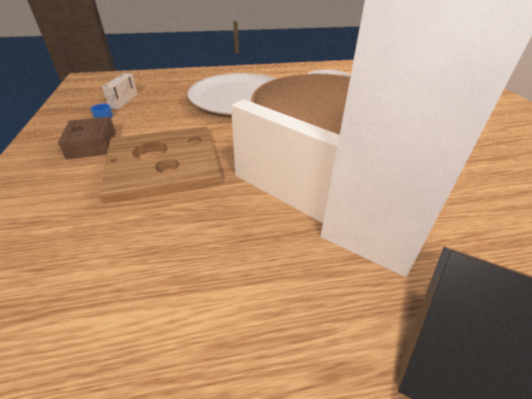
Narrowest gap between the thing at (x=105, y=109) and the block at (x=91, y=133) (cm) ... 5 cm
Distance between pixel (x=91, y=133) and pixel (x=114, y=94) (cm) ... 16 cm
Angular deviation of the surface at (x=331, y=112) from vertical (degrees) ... 53 deg
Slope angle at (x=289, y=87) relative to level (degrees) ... 76 deg
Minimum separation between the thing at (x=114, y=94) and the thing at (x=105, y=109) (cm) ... 2 cm
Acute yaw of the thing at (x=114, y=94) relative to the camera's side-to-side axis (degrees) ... 80 deg
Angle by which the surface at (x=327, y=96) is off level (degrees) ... 57 deg
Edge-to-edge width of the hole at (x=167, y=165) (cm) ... 3 cm
